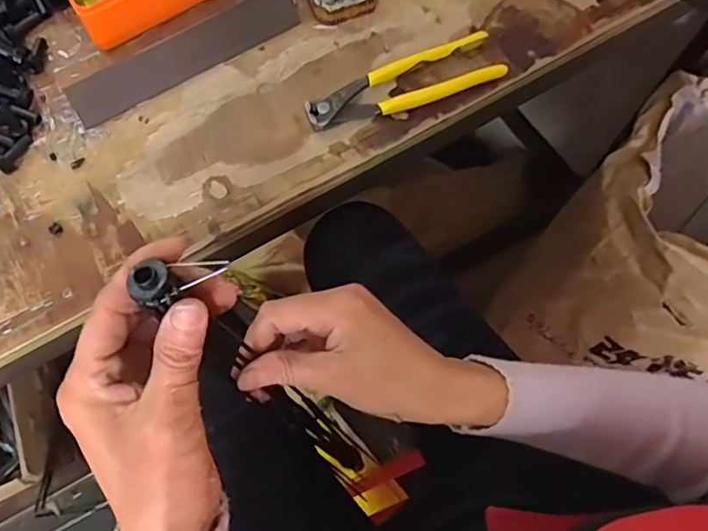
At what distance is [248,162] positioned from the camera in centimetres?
46.2

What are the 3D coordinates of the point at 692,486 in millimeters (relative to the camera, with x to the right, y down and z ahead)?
(222, 147, 410)

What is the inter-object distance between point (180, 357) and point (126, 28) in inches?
15.41

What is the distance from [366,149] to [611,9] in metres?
0.240

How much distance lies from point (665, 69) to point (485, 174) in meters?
0.426

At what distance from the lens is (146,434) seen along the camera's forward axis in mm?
228

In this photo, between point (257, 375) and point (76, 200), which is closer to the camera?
point (257, 375)

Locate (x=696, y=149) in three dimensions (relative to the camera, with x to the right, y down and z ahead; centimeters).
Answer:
(41.9, -14.4, 76.0)

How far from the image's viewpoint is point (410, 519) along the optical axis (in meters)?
0.533

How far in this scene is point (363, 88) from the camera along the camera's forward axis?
0.470 meters

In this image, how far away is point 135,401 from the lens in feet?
0.792

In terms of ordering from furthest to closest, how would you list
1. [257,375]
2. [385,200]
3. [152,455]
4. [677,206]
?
1. [385,200]
2. [677,206]
3. [257,375]
4. [152,455]

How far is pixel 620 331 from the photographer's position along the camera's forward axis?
68.4cm

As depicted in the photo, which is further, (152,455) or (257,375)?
(257,375)

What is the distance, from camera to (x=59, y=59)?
1.621 feet

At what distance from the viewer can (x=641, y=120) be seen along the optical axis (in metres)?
0.666

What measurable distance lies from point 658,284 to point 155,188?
502 millimetres

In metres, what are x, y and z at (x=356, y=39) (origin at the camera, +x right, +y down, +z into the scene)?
(0.000, -0.202, 0.503)

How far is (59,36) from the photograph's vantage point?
0.505 meters

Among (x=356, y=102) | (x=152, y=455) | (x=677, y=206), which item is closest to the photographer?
(x=152, y=455)

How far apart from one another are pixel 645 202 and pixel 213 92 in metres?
0.442

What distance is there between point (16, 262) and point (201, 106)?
0.676 feet

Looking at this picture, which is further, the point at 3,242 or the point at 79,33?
the point at 79,33
